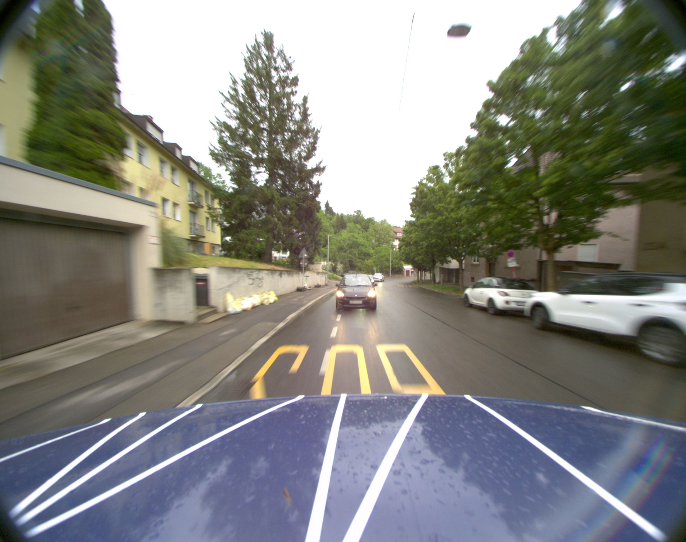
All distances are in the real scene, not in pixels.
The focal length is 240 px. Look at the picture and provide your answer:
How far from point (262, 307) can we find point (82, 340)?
5803 mm

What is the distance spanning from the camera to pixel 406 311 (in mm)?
9920

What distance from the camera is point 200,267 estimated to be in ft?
33.6

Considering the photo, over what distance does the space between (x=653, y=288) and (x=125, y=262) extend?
10.9 m

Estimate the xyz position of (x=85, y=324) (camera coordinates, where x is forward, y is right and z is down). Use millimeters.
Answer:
(4801, -5153, 1015)

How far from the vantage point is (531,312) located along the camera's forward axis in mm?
6964

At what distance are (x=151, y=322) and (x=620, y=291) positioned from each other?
10636 mm

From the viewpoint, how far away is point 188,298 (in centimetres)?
627

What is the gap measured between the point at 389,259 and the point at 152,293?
72.9 m

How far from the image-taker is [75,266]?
464 centimetres

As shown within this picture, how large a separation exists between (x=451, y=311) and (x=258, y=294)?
27.8 feet

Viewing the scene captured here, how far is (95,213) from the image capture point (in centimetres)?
471

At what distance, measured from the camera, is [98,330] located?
16.6 ft

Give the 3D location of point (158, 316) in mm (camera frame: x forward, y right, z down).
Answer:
(6049, -4664, 1085)

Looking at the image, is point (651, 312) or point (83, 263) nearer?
point (651, 312)

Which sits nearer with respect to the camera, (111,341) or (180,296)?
(111,341)

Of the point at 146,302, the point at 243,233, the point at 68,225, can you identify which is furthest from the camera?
the point at 243,233

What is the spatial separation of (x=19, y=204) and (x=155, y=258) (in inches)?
107

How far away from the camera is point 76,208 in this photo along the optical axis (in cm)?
437

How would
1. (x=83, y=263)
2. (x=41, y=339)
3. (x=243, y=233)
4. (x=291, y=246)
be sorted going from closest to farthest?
(x=41, y=339), (x=83, y=263), (x=291, y=246), (x=243, y=233)

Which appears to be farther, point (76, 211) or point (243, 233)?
point (243, 233)

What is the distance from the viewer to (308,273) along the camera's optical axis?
21037 mm

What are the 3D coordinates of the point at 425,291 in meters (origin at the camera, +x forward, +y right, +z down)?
(22.14, 7.42, 1.64)
